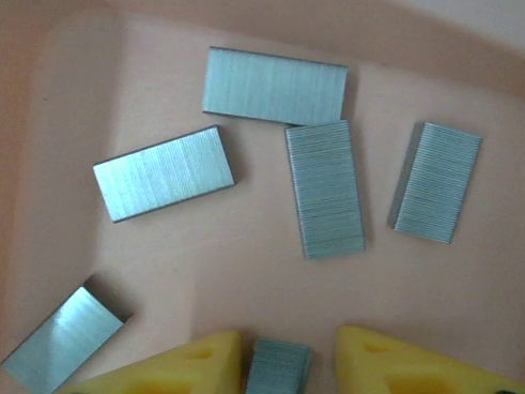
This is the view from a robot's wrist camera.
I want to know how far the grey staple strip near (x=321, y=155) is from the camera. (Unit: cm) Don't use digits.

eight centimetres

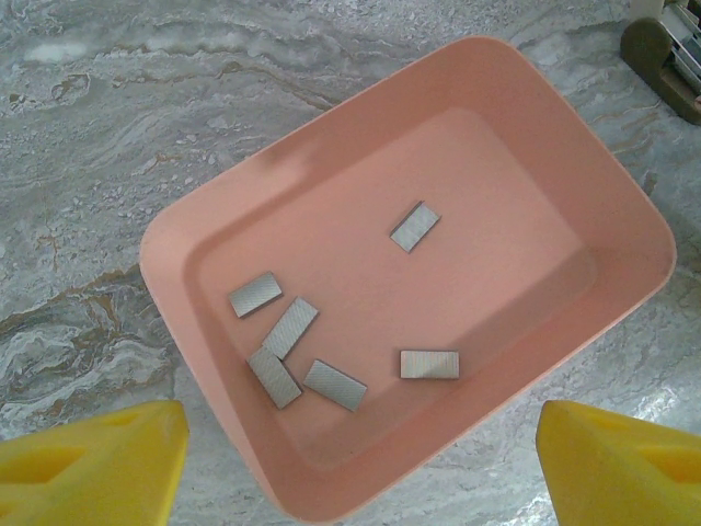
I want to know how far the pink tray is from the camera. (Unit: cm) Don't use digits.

twenty-one centimetres

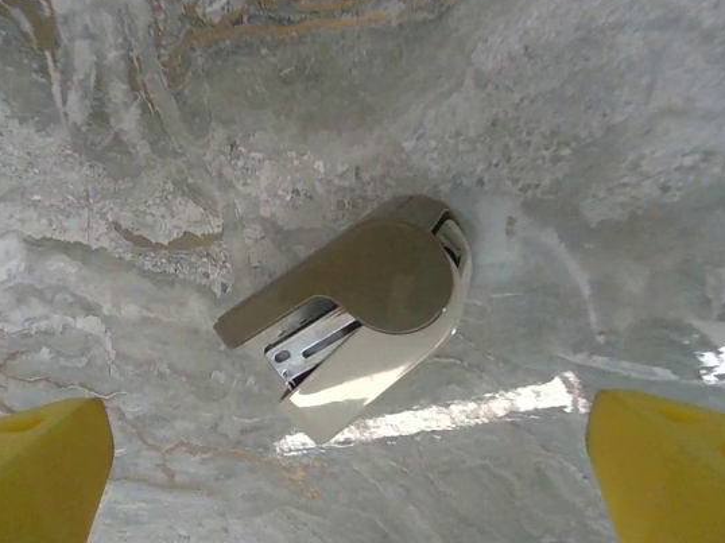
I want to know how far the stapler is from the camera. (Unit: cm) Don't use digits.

twelve centimetres

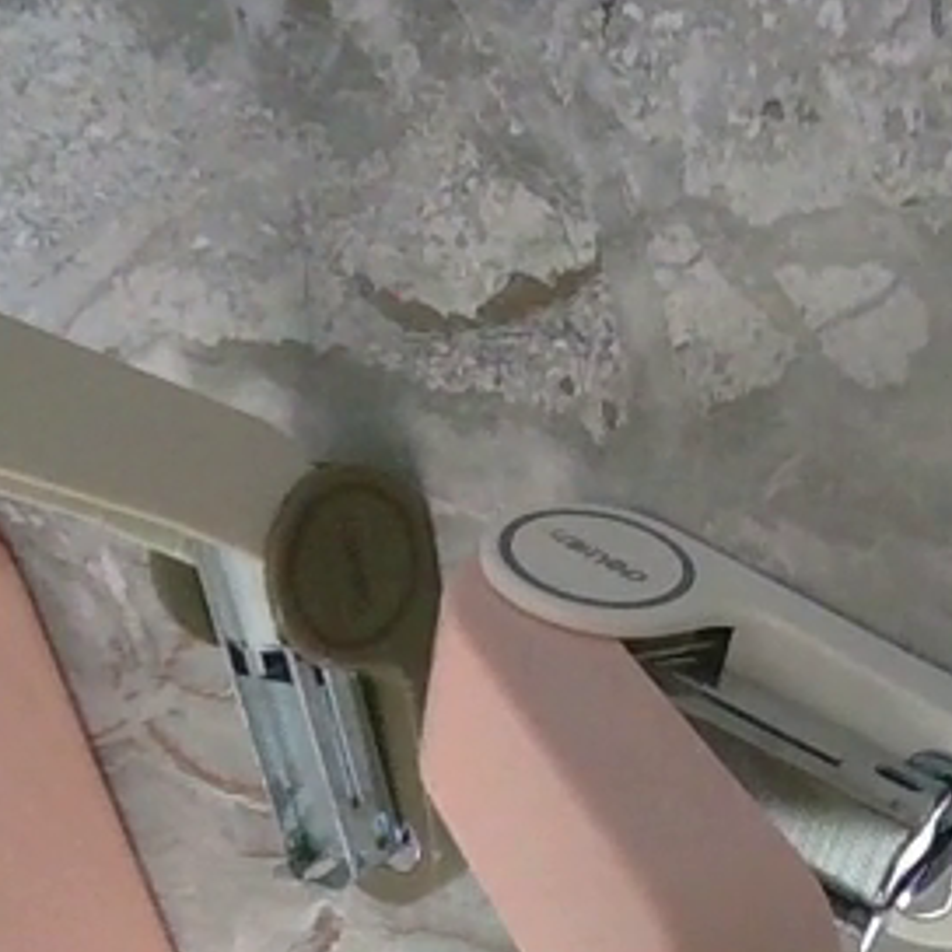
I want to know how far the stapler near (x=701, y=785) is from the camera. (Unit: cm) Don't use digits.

twelve centimetres

